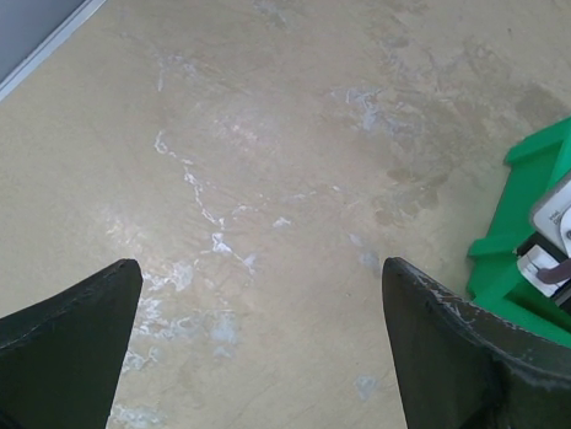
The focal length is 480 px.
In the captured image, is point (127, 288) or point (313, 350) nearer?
point (127, 288)

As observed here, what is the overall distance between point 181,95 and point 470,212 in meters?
0.252

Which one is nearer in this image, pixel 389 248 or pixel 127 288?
pixel 127 288

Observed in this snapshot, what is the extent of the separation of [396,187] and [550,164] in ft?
0.367

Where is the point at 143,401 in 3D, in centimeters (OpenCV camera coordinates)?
(-9.6, 12.5, 32.7)

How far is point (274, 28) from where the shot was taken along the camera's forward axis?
1.277 feet

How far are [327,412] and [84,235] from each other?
0.213 m

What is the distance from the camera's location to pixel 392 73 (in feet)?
1.319

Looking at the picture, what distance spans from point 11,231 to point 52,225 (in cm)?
2.7

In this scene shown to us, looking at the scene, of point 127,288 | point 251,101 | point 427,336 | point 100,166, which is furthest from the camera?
point 251,101

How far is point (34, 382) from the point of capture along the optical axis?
85 mm

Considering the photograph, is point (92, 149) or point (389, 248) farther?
point (389, 248)

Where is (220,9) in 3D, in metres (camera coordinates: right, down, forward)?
(-0.054, -0.169, 0.384)

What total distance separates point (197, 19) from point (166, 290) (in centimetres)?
21.6

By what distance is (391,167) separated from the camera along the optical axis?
387 millimetres

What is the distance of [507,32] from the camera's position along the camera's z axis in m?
0.431

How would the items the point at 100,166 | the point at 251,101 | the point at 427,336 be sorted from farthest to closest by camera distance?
1. the point at 251,101
2. the point at 100,166
3. the point at 427,336

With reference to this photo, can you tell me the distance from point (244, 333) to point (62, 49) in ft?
0.831

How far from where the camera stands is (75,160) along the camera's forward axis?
0.344 meters

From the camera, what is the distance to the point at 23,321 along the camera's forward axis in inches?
3.68

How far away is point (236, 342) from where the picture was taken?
343 millimetres

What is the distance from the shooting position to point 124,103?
14.05 inches

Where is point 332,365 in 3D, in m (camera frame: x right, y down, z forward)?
(0.034, 0.109, 0.353)
